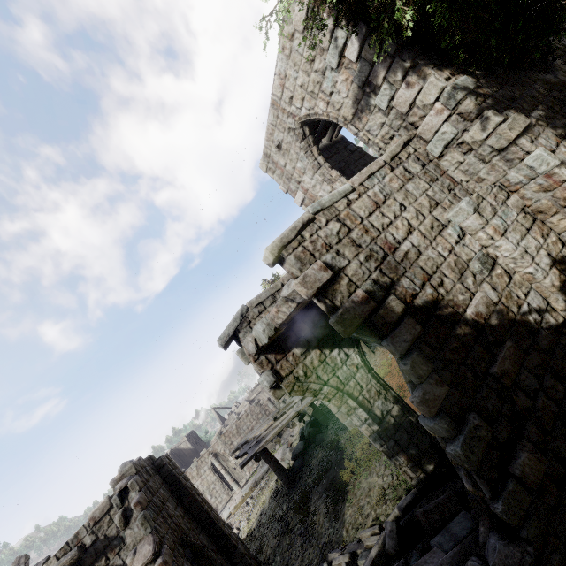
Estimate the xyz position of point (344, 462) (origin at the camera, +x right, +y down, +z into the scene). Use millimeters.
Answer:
(2571, 7527, 11836)

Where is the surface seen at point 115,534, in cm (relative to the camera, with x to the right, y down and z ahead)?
(-604, 907, 1020)

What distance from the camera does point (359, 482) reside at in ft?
32.9

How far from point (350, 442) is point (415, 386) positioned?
947cm

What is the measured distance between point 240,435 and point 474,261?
98.3 ft

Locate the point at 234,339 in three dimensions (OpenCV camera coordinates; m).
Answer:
(-1.29, 1.50, 7.58)

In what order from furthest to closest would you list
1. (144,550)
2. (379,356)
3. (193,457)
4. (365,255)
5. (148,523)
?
(193,457) → (379,356) → (148,523) → (144,550) → (365,255)

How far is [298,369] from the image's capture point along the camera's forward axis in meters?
7.34

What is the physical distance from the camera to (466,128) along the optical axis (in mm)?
5980

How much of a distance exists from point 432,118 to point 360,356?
596 cm

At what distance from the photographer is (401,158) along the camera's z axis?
654cm

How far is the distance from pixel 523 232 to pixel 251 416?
98.6 feet

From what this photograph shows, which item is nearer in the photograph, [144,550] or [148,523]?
[144,550]

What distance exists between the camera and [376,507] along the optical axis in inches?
330

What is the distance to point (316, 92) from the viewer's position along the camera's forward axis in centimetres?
794

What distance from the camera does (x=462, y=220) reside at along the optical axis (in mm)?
5887

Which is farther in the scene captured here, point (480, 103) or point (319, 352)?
point (319, 352)

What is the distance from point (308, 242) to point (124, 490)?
9.21m

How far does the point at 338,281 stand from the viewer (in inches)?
193

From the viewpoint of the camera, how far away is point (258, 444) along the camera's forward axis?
1213 cm

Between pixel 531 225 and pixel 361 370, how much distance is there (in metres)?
4.98

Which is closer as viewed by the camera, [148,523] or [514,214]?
[514,214]

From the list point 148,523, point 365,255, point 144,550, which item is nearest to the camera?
point 365,255
